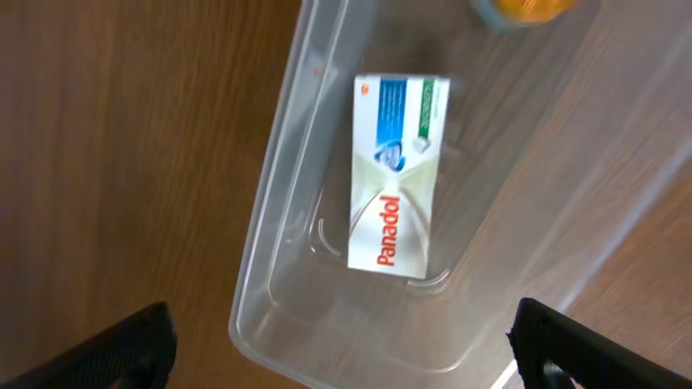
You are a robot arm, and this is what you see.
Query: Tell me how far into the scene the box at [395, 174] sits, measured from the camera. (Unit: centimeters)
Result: It's roughly 21 cm from the lens.
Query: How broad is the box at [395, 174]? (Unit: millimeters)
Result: Just about 50 mm.
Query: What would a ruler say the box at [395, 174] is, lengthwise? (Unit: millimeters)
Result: Around 123 mm long.
